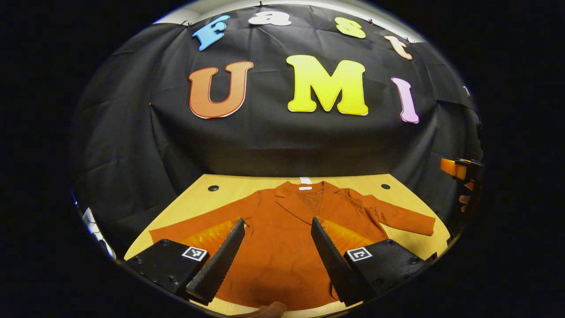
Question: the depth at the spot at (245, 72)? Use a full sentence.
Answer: Looking through the camera, the spot at (245, 72) is about 47.8 cm away.

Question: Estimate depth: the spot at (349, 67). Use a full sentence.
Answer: Looking through the camera, the spot at (349, 67) is about 43.9 cm away.

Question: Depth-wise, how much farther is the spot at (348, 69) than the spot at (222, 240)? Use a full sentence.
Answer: The distance from the camera to the spot at (348, 69) exceeds that to the spot at (222, 240) by 35.5 cm.

